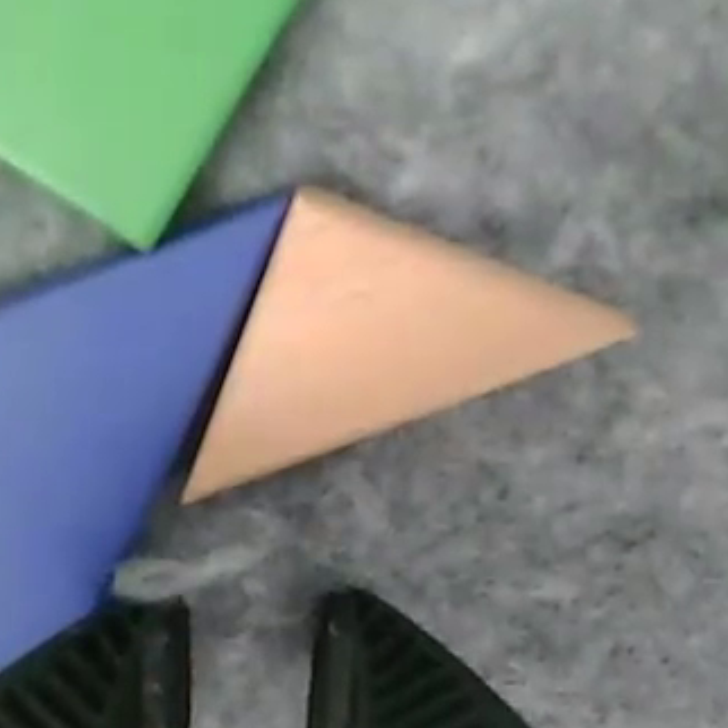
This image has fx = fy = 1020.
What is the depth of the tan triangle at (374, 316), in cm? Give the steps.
Actual size ≈ 2.7 cm
Endpoints: (328, 192), (412, 419)
Size in the image = sqrt((412 - 328)^2 + (419 - 192)^2) = 242 px
Distance from the camera = focal length * actual size / size in the image = 1020 * 2.7 / 242 = 11.4 cm
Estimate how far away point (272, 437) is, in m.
0.115
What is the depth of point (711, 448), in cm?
12.6
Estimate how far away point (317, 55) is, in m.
0.107
